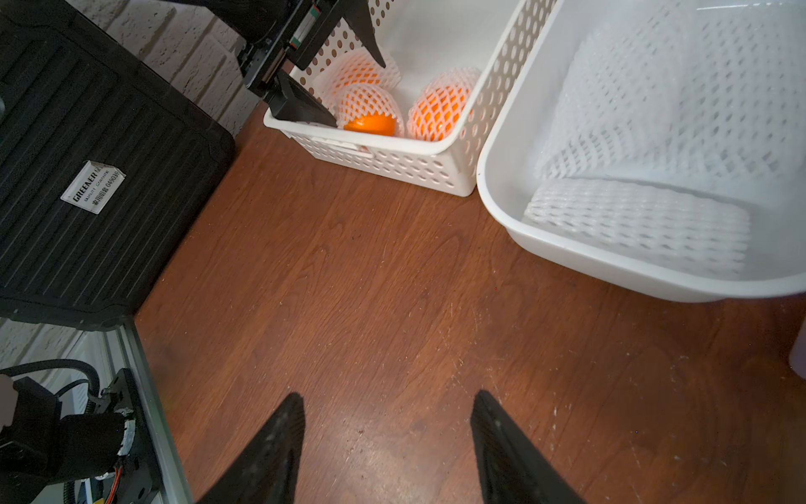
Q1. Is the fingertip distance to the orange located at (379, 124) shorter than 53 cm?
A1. yes

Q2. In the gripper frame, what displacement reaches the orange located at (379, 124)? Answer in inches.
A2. It's 0.5 in to the left, 2.5 in up and 9.4 in forward.

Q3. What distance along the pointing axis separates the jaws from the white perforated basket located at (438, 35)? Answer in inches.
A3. 14.3 in from the fingertips.

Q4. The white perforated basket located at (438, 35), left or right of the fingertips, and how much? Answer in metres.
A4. Maybe 0.058 m to the right.

